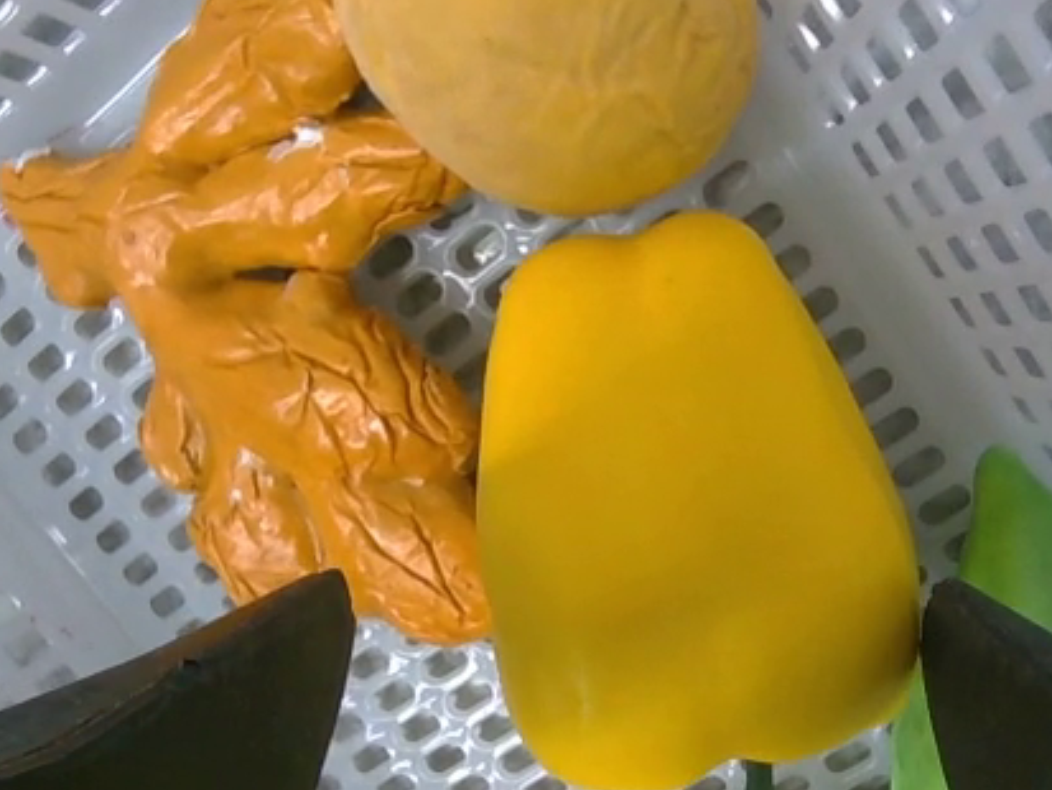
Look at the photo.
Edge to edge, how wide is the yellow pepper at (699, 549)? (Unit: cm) 6.0 cm
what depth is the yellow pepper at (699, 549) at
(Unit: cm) 13.9 cm
